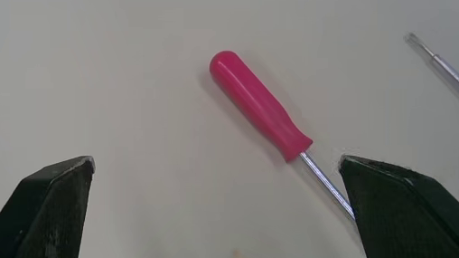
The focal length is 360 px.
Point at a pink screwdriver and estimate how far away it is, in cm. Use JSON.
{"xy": [233, 75], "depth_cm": 23.2}
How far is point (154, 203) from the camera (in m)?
0.22
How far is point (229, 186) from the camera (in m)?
0.23
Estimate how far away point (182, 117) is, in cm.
24.7
